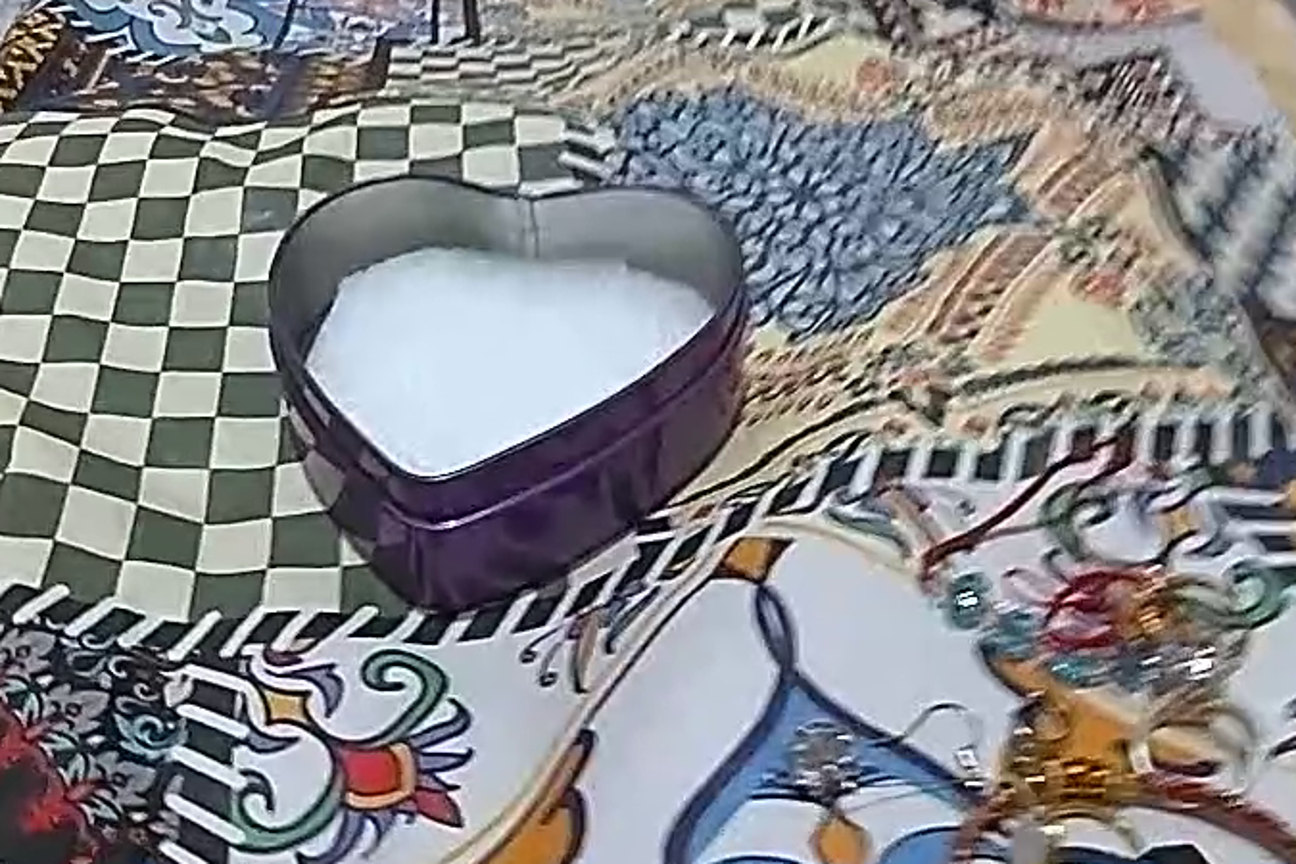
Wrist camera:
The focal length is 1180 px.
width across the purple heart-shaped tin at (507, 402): 8.9 cm.
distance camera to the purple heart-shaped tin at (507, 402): 22.7 cm.
